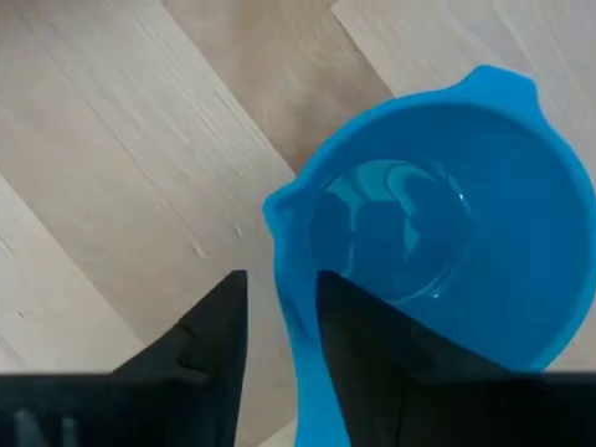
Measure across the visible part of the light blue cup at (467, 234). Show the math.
Actual span ≈ 8.6 cm
Edges: (281, 307), (592, 186)
Span in pixels = √((592 − 281)² + (307 − 186)²) = 334 px
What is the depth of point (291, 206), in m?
0.11
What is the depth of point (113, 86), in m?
0.16
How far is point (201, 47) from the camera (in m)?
0.15
